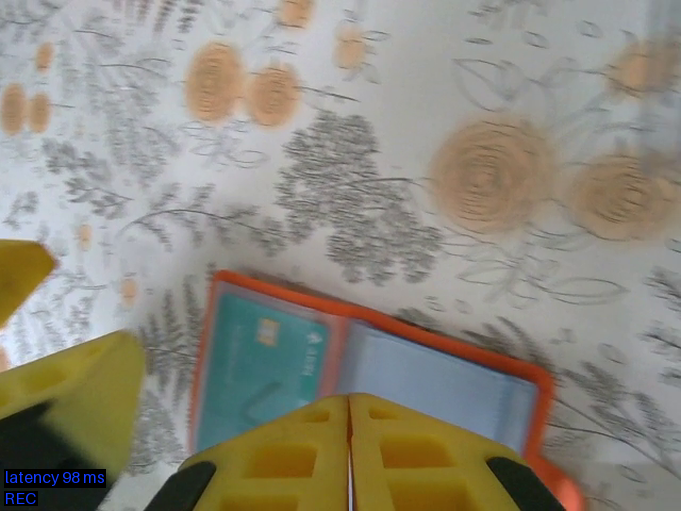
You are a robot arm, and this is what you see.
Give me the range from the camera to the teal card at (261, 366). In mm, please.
178

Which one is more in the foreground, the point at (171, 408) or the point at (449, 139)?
point at (449, 139)

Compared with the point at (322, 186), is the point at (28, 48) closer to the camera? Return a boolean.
false

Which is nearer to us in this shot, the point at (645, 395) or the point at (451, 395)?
point at (645, 395)

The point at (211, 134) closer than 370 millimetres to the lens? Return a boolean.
true

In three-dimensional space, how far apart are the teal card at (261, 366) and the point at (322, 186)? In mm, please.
82

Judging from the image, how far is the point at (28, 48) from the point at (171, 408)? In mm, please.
283

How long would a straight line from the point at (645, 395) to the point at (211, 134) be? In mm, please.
210

